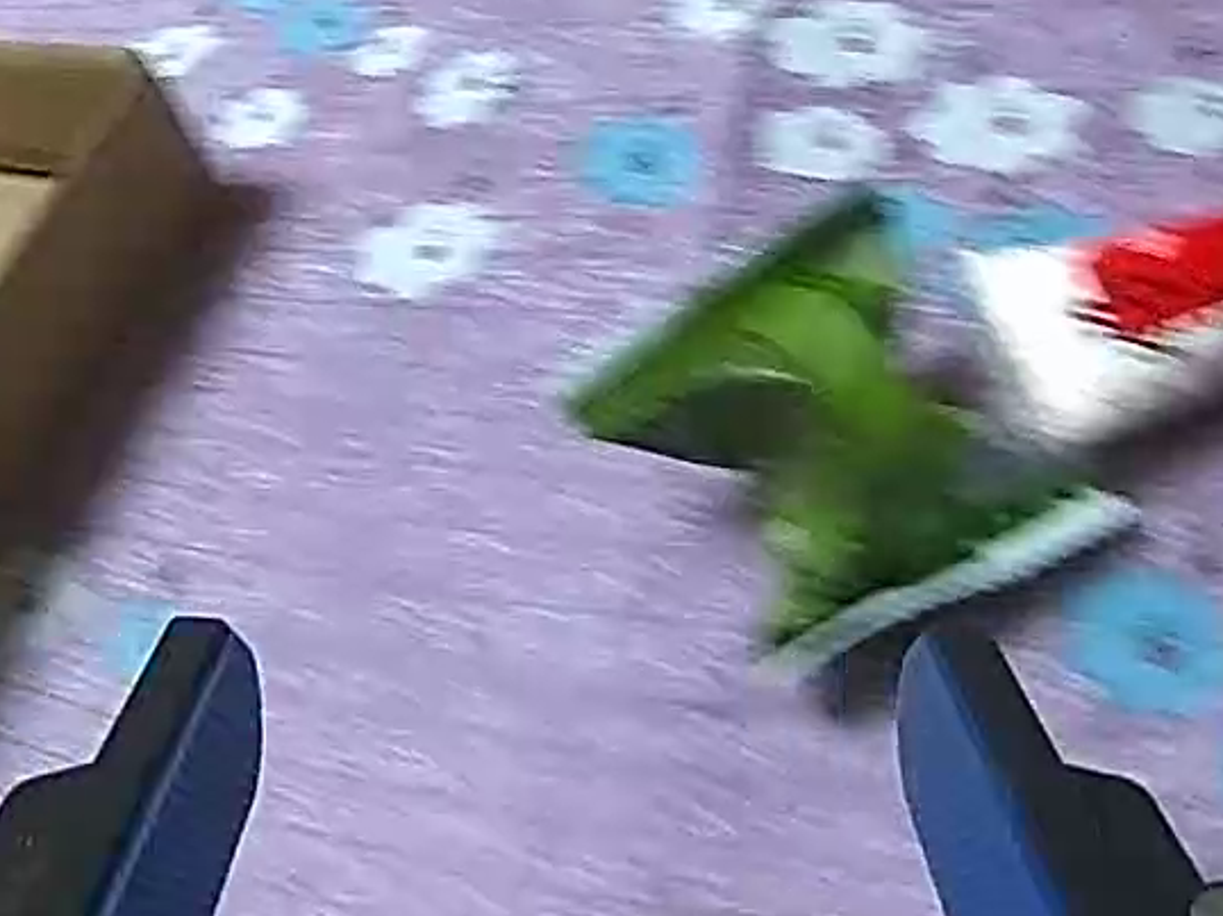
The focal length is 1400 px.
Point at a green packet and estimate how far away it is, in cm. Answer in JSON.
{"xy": [889, 505], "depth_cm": 16.3}
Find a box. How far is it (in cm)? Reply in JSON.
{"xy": [82, 207], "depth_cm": 24.3}
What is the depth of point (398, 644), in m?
0.199
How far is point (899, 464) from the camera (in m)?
0.162
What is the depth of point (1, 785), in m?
0.201
